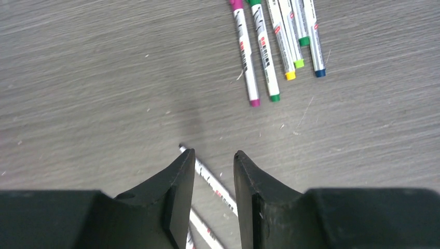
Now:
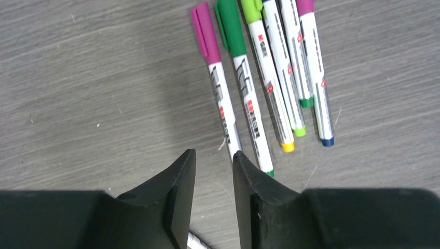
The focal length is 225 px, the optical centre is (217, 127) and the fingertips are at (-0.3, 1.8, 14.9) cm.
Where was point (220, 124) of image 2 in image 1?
[239, 58]
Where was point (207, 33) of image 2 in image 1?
out of view
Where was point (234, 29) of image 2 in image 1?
out of view
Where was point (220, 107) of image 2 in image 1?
[241, 42]
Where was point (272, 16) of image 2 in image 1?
out of view
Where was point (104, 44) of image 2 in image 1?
out of view
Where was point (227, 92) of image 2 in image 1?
[246, 33]
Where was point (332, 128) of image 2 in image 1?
[324, 63]
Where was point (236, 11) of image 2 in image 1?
out of view
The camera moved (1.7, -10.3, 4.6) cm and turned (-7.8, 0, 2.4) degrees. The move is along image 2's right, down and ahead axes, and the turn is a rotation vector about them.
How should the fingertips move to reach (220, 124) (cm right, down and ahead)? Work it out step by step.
Match in image 1: (239, 58)
Lens distortion: small
With the camera's turn undone = (239, 58) rotated by (7.8, 0, -2.4) degrees = (236, 22)
Parallax in y = 22 - 124 = -102 px
Pixels from centre = 22 - 127 = -105 px
Depth = (focal length * move down - pixels from centre * move ahead) / parallax = (225 * (-10.3) - (-105) * 4.6) / (-102) = (-2317.5 - (-483)) / (-102) = -1834.5 / (-102) = 18.0 cm
Right of the camera = (x - centre x) * depth / focal length = (220 - 217) * 18.0 / 225 = 0.2 cm
Down from the camera = (y - centre y) * depth / focal length = (124 - 127) * 18.0 / 225 = -0.2 cm
From the fingertips = (right, down, depth) - fingertips = (0.2, -0.2, 18.0) - (-0.3, 1.8, 14.9) = (0.5, -2.0, 3.1) cm
Between the fingers? no
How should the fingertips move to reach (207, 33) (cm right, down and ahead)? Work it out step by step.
Match in image 1: out of view, so can't triangulate
Estimated depth: about 15.2 cm
Right of the camera = (x - centre x) * depth / focal length = (207 - 217) * 15.2 / 225 = -0.7 cm
Down from the camera = (y - centre y) * depth / focal length = (33 - 127) * 15.2 / 225 = -6.4 cm
From the fingertips = (right, down, depth) - fingertips = (-0.7, -6.4, 15.2) - (-0.3, 1.8, 14.9) = (-0.4, -8.2, 0.3) cm
Between the fingers? no
